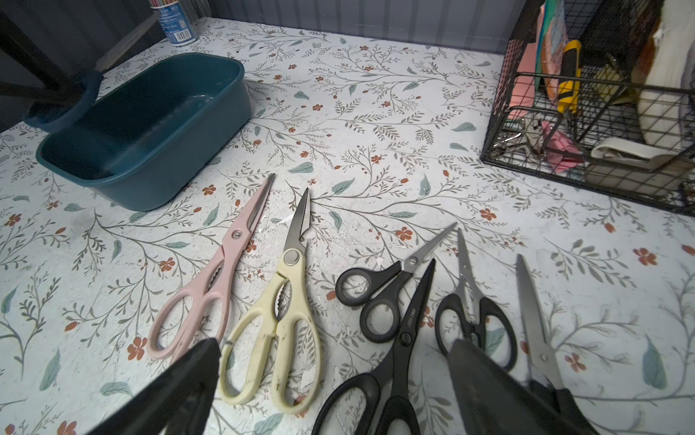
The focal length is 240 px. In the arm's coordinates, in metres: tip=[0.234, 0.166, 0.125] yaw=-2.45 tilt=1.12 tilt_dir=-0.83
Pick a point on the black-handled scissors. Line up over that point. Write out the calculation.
Black-handled scissors: at (377, 278)
Going straight down, the gripper lands at: (351, 382)
Error right in the image: about 0.026 m
Error up in the image: about 0.074 m
Image right, in the arm's axes = (cos(yaw), sin(yaw)) = (cos(-2.45), sin(-2.45)) = (-0.770, -0.638)
Image up, in the arm's axes = (-sin(yaw), cos(yaw)) = (0.638, -0.770)
Move = error right * image right + error up * image up = 0.026 * (-0.770, -0.638) + 0.074 * (0.638, -0.770) = (0.027, -0.074) m
New position = tip + move = (0.234, 0.166) + (0.027, -0.074) = (0.261, 0.092) m
Length of the move = sqrt(0.027^2 + (-0.074)^2) = 0.079 m
Already lined up (within 0.02 m)? 0.079 >= 0.02, so no
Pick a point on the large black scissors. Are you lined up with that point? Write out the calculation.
Large black scissors: at (483, 309)
Going straight down, the gripper lands at: (351, 382)
Error right in the image: about 0.112 m
Error up in the image: about 0.047 m
Image right, in the arm's axes = (cos(yaw), sin(yaw)) = (cos(-2.45), sin(-2.45)) = (-0.770, -0.638)
Image up, in the arm's axes = (-sin(yaw), cos(yaw)) = (0.638, -0.770)
Move = error right * image right + error up * image up = 0.112 * (-0.770, -0.638) + 0.047 * (0.638, -0.770) = (-0.056, -0.108) m
New position = tip + move = (0.234, 0.166) + (-0.056, -0.108) = (0.178, 0.058) m
Length of the move = sqrt((-0.056)^2 + (-0.108)^2) = 0.122 m
Lined up (within 0.02 m)? 0.122 >= 0.02, so no
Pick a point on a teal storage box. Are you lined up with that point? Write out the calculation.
Teal storage box: at (150, 133)
Going straight down, the gripper lands at: (351, 382)
Error right in the image: about -0.308 m
Error up in the image: about 0.307 m
Image right, in the arm's axes = (cos(yaw), sin(yaw)) = (cos(-2.45), sin(-2.45)) = (-0.770, -0.638)
Image up, in the arm's axes = (-sin(yaw), cos(yaw)) = (0.638, -0.770)
Move = error right * image right + error up * image up = -0.308 * (-0.770, -0.638) + 0.307 * (0.638, -0.770) = (0.433, -0.040) m
New position = tip + move = (0.234, 0.166) + (0.433, -0.040) = (0.667, 0.126) m
Length of the move = sqrt(0.433^2 + (-0.040)^2) = 0.435 m
Lined up (within 0.02 m)? 0.435 >= 0.02, so no
